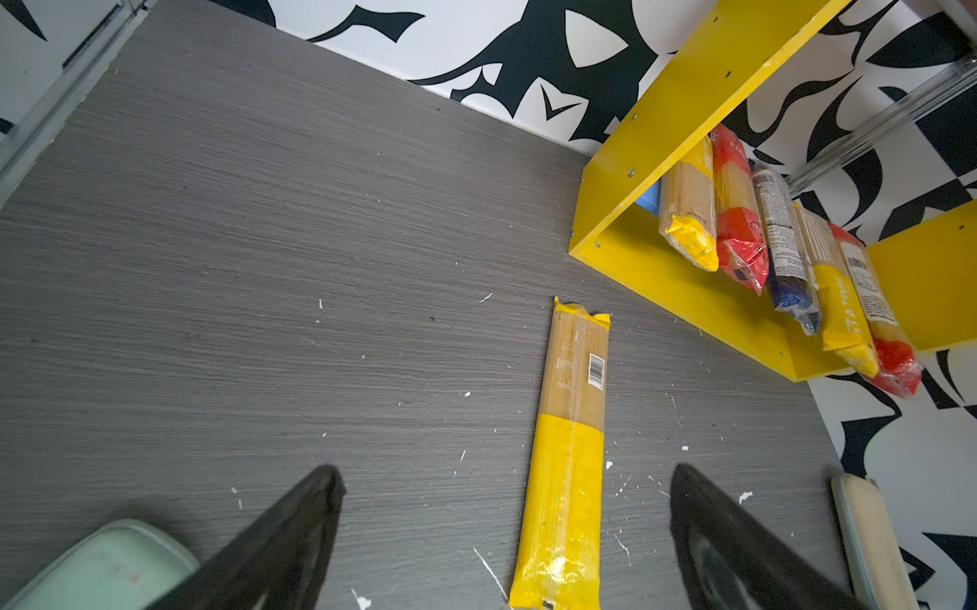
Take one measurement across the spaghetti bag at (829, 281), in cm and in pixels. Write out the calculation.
Actual span ≈ 24.8 cm
Edges: (809, 211), (854, 368)
Span in pixels = √((854 − 809)² + (368 − 211)²) = 163 px
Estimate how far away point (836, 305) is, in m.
0.447
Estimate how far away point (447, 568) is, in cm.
30.4
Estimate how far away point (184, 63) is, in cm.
39.6
